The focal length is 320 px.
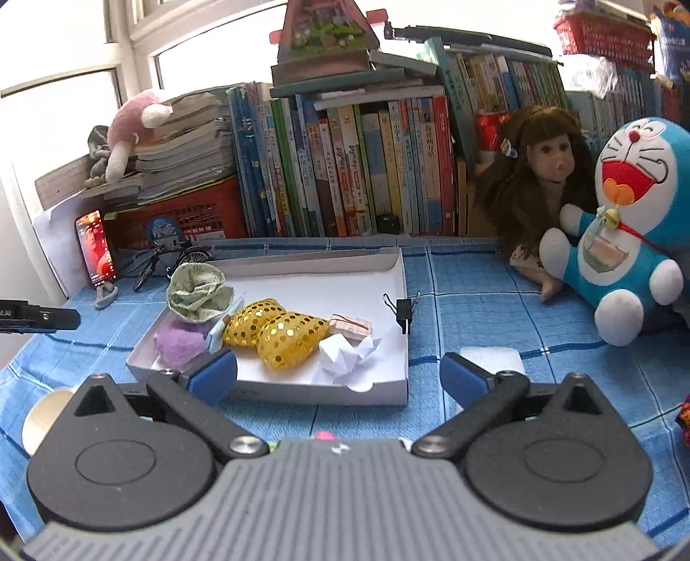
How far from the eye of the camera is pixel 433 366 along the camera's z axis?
286 mm

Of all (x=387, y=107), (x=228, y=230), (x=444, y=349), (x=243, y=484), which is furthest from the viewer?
(x=228, y=230)

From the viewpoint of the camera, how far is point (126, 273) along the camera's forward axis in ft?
1.909

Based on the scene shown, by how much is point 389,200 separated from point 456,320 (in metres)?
0.285

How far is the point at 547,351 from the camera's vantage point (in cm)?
26.9

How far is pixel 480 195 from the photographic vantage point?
424mm

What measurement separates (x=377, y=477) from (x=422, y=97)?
1.681 feet

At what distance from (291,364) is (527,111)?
0.425 metres

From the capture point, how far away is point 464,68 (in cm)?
41.8

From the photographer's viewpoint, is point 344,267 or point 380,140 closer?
point 344,267

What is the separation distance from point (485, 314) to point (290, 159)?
391 mm

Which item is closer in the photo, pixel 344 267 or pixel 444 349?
pixel 444 349

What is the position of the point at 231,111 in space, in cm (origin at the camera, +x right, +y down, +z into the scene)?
(-18.2, -27.1, 46.1)

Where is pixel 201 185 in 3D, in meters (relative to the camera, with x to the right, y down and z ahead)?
(-0.239, -0.154, 0.498)

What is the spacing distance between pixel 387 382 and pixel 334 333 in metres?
0.100

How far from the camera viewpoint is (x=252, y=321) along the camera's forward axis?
0.335 meters

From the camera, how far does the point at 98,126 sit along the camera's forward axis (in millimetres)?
556

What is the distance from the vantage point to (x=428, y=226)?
0.550m

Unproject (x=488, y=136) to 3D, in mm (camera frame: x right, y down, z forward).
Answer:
(223, -211, 420)

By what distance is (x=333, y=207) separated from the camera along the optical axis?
56.0 centimetres

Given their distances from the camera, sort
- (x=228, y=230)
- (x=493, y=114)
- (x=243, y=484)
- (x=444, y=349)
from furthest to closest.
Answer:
1. (x=228, y=230)
2. (x=493, y=114)
3. (x=444, y=349)
4. (x=243, y=484)

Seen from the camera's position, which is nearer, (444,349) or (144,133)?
(444,349)

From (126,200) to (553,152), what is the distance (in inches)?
30.67
